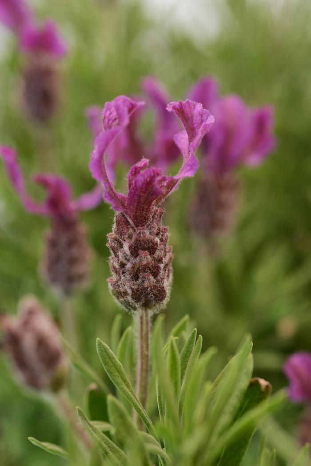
1. Width across the flower head cone located at <142, 206>, please. (Unit: centimetres) Answer in a sentence.
The span of the flower head cone located at <142, 206> from edge to edge is 1.1 centimeters.
2. Width across the hairy stem located at <142, 356>, please. (Unit: centimetres) Answer in a sentence.
The span of the hairy stem located at <142, 356> from edge to edge is 0.2 centimeters.
3. Need the flower head cone located at <142, 206>'s length. (Unit: centimetres) Answer in a sentence.
Measured end to end, the flower head cone located at <142, 206> is approximately 4.1 centimeters.
4. What distance is the flower head cone located at <142, 206> from the camera at, in centimetres? Answer in a sentence.
The camera sees the flower head cone located at <142, 206> at a depth of 15.1 centimeters.
5. Between the green leaf located at <163, 371> and the flower head cone located at <142, 206>, how far is it, in centimetres? Answer in a sentence.
The segment joining the flower head cone located at <142, 206> and the green leaf located at <163, 371> has a length of 3.5 centimeters.
6. When you look at this photo, can you tell me which of the two, the green leaf located at <163, 371> or the hairy stem located at <142, 356>, is positioned farther away from the camera that took it? Answer in a sentence.
Seen from the camera, of the green leaf located at <163, 371> and the hairy stem located at <142, 356> the further one is the hairy stem.
